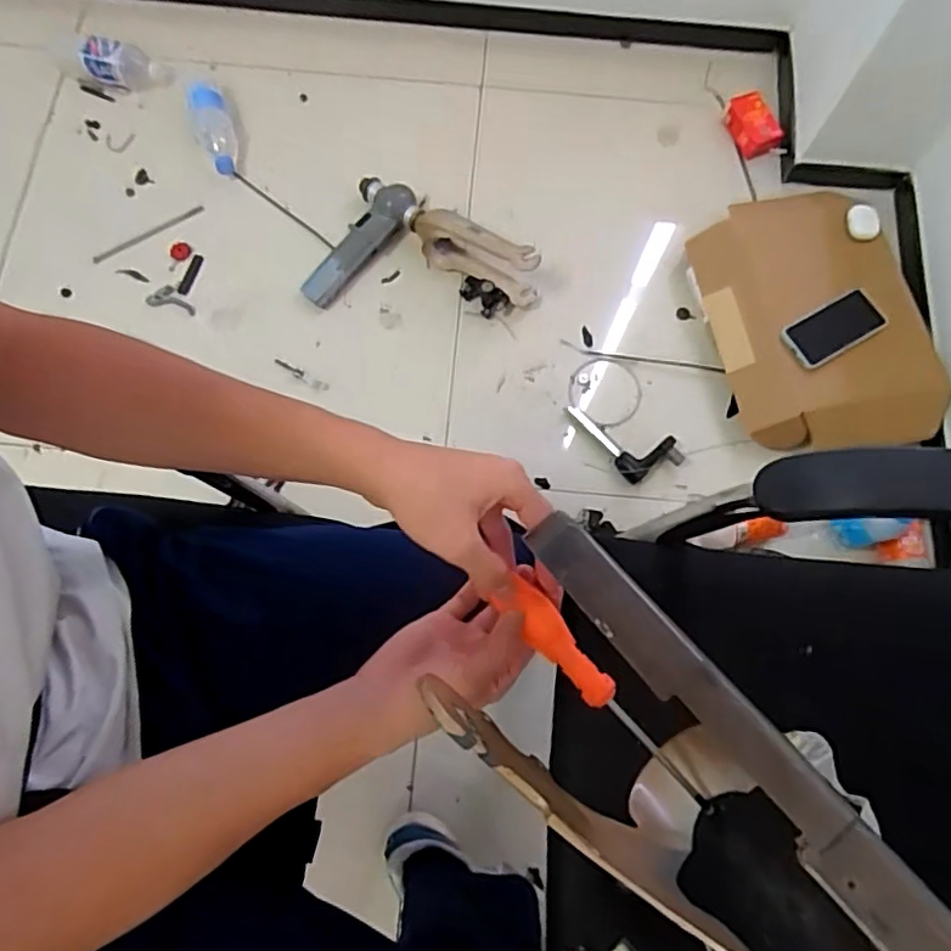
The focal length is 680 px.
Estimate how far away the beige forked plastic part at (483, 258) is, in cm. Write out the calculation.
Edges: (410, 229), (537, 292)
Physical size ≈ 23.9 cm
Size in pixels = √((537 - 410)² + (292 - 229)²) = 142 px
Depth = focal length × physical size / size in pixels = 680 × 23.9 / 142 = 114.5 cm
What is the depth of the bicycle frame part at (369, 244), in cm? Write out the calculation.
Edges: (396, 183), (325, 309)
Physical size ≈ 25.1 cm
Size in pixels = √((396 - 325)² + (309 - 183)²) = 145 px
Depth = focal length × physical size / size in pixels = 680 × 25.1 / 145 = 117.7 cm
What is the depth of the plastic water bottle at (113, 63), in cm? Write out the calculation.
Edges: (51, 49), (174, 78)
Physical size ≈ 23.4 cm
Size in pixels = √((174 - 51)² + (78 - 49)²) = 126 px
Depth = focal length × physical size / size in pixels = 680 × 23.4 / 126 = 126.3 cm
